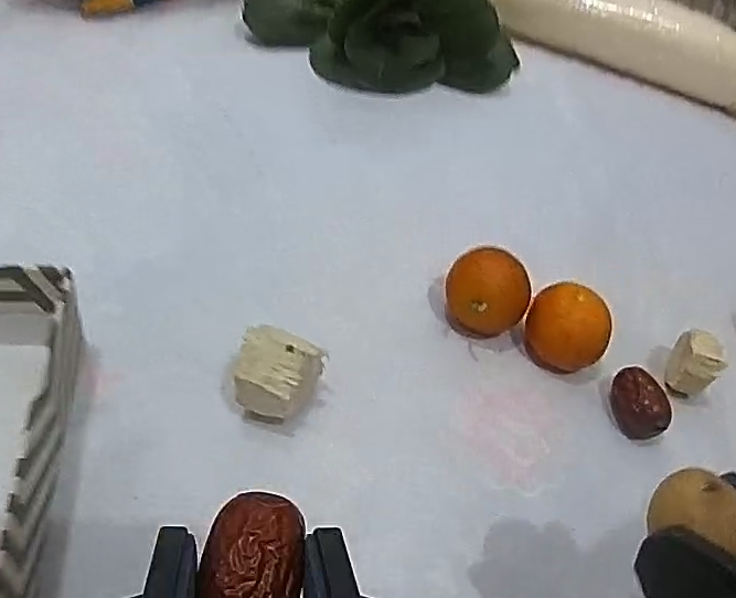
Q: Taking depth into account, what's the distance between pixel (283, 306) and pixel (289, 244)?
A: That's roughly 1.4 in.
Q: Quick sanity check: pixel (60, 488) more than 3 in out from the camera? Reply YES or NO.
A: YES.
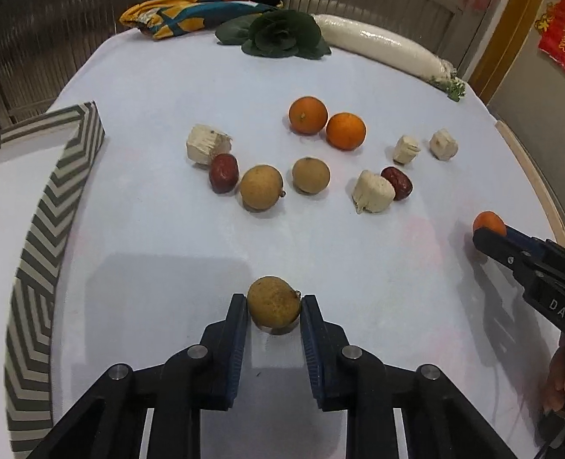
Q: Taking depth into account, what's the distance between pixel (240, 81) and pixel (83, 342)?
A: That's roughly 10.9 in.
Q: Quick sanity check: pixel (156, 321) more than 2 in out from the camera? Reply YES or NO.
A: YES.
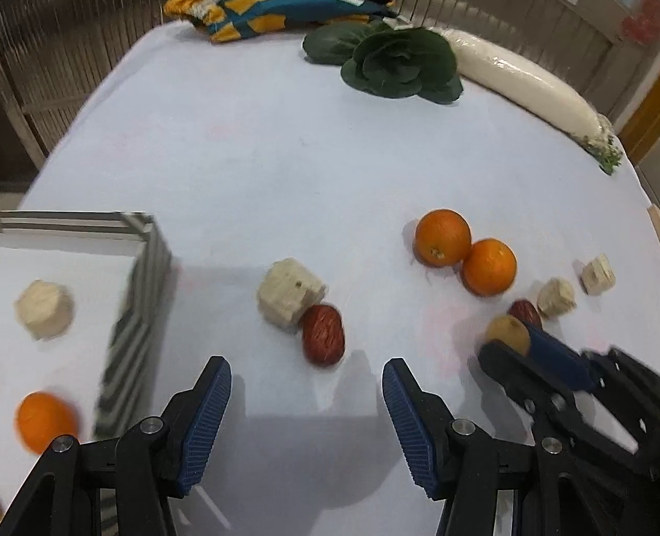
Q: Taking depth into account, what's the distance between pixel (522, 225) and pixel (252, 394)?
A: That's roughly 8.8 in.
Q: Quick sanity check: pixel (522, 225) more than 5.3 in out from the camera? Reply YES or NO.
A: YES.
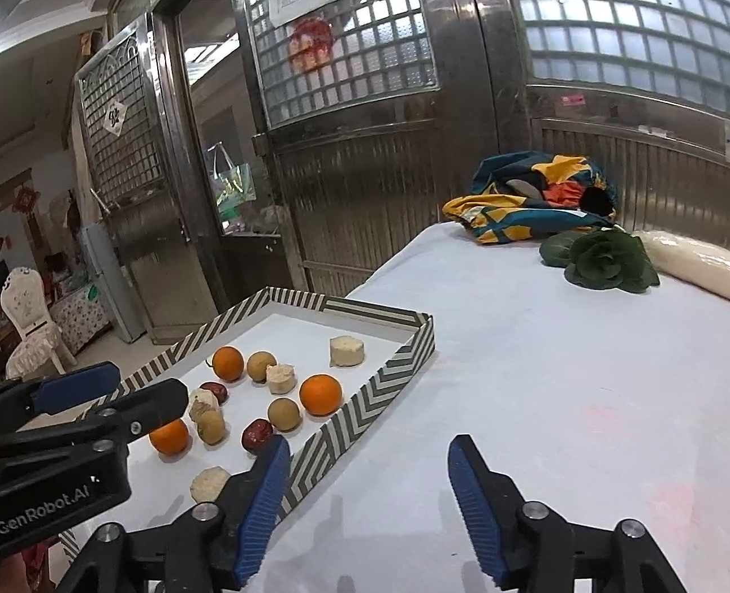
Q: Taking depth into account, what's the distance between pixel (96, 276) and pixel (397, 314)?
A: That's roughly 108.3 in.
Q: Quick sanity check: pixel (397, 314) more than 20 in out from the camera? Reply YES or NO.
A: NO.
